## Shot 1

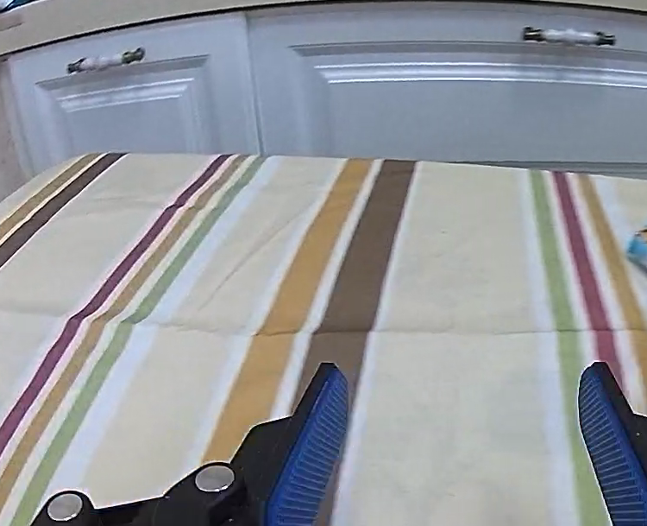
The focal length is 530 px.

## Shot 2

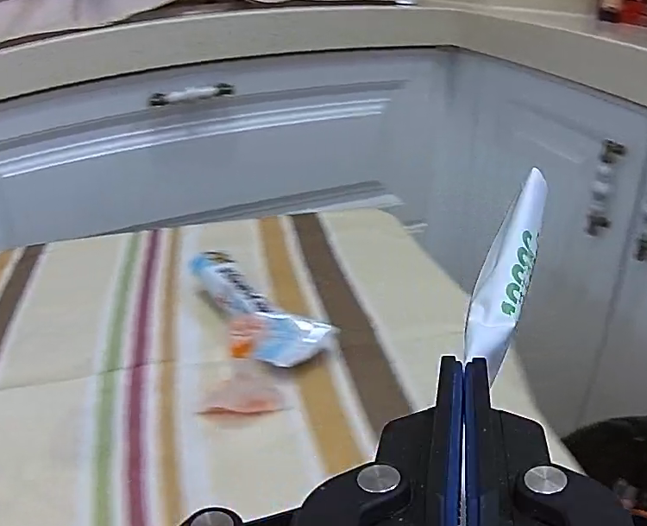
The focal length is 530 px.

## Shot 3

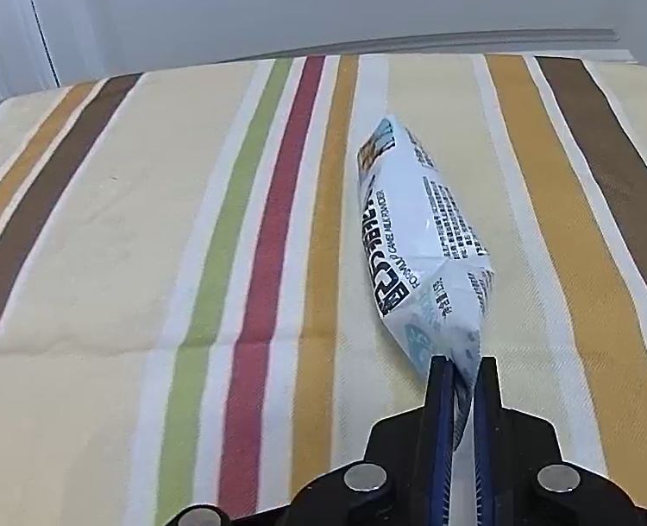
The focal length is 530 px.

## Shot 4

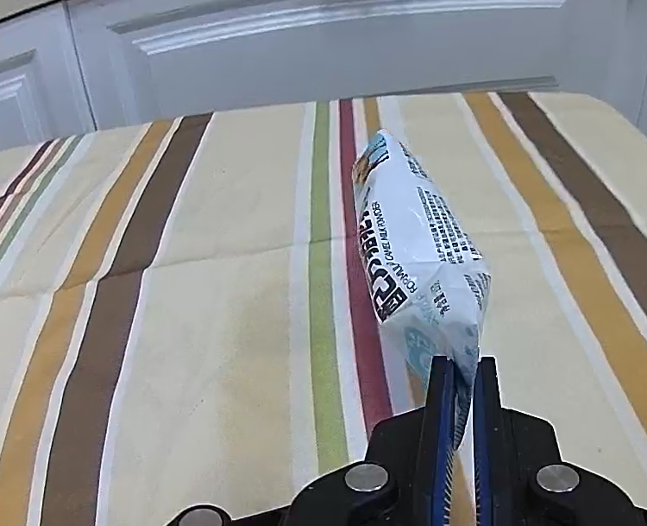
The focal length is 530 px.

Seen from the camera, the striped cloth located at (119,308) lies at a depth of 27 centimetres.
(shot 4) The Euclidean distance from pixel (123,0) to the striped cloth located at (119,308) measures 47 centimetres.
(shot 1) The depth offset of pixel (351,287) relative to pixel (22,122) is -38 centimetres.
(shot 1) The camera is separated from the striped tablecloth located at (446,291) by 30 centimetres.
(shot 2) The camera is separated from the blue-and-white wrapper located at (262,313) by 33 centimetres.
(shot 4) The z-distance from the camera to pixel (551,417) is 19 centimetres.
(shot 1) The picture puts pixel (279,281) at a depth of 32 centimetres.
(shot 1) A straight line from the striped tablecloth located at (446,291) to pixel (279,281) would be 10 centimetres long.
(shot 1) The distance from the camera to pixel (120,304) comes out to 32 centimetres.
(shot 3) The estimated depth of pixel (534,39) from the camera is 54 centimetres.
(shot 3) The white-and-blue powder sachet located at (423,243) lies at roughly 15 centimetres from the camera.
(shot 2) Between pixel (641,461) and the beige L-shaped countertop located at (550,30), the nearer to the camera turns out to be pixel (641,461).
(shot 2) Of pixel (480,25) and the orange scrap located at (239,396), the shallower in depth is the orange scrap located at (239,396).
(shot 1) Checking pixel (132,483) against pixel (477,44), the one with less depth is pixel (132,483).
